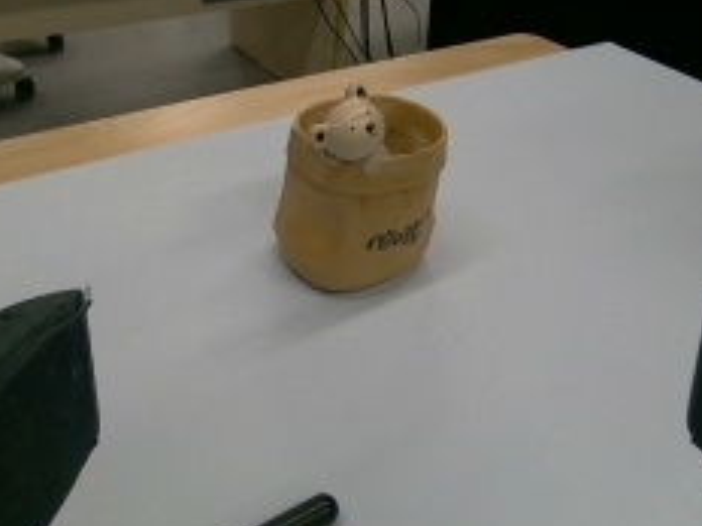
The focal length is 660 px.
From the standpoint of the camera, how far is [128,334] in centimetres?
30.4

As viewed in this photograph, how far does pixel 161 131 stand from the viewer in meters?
0.503

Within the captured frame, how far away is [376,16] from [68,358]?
6.694ft

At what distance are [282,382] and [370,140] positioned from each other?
0.112m

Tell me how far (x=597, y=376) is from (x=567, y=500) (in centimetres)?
7.4

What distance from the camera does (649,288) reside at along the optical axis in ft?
1.207

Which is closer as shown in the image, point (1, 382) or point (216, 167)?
point (1, 382)

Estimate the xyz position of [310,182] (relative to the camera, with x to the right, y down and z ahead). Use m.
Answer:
(-0.019, -0.038, 0.311)

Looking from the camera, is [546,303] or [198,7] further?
[198,7]

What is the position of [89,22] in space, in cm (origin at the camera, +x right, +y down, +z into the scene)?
(-56.4, -51.8, 140.1)

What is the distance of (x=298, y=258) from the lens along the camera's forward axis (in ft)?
1.093

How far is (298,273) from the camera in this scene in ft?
1.113

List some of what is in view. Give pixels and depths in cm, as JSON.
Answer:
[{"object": "pot", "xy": [364, 194], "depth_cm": 30.4}]

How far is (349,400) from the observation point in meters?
0.286

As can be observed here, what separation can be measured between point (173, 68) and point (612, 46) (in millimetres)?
1635

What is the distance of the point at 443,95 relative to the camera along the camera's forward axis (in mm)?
550

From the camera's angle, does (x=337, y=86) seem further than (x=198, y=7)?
No

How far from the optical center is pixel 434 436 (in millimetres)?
275
